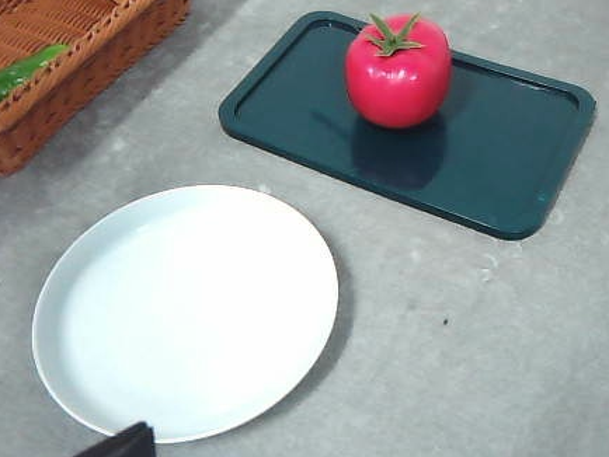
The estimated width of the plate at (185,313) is 18.3 cm.
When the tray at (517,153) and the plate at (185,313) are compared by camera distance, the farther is the tray.
